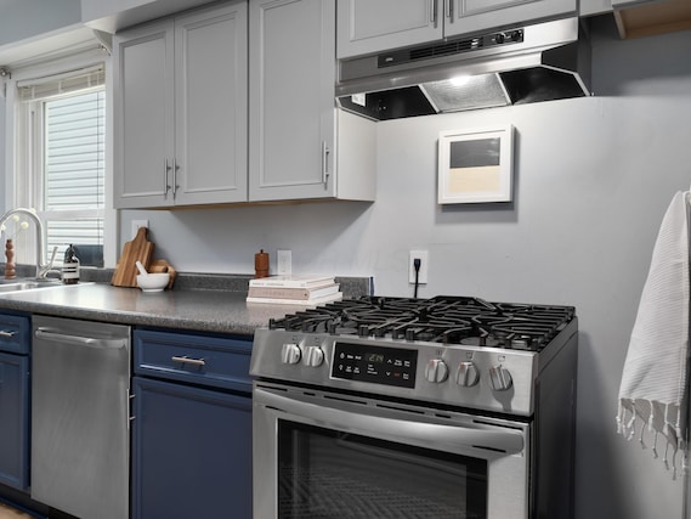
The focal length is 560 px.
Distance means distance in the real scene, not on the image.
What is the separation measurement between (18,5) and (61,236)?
1.41 metres

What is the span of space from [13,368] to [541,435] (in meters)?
2.02

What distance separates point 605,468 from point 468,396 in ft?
2.83

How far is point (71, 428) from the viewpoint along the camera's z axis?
6.73 feet

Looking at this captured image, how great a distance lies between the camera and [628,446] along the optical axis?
5.77ft

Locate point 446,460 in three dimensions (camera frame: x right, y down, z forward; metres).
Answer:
(0.23, 0.45, 1.28)

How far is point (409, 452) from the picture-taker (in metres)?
1.33

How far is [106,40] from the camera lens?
266cm

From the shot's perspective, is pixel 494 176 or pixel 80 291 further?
pixel 80 291

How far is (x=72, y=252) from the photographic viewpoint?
299 cm

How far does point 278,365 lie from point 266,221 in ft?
3.58

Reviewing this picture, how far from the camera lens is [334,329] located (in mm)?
1445

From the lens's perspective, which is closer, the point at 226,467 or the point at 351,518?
the point at 351,518

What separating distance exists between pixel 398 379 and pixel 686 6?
1246 mm

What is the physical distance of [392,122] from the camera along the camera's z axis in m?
2.15

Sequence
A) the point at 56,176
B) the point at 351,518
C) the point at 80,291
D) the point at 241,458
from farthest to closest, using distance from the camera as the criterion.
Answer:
the point at 56,176 > the point at 80,291 > the point at 241,458 > the point at 351,518

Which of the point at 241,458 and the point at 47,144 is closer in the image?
the point at 241,458

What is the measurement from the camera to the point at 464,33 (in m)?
1.67

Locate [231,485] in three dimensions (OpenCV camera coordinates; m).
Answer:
(-0.35, 0.69, 1.70)

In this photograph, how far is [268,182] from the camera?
210 cm

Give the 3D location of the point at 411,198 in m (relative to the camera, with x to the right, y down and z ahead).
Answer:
(0.25, -0.23, 2.13)

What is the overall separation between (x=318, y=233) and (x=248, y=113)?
1.84 feet

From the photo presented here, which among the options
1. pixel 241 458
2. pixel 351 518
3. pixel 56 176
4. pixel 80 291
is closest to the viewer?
pixel 351 518
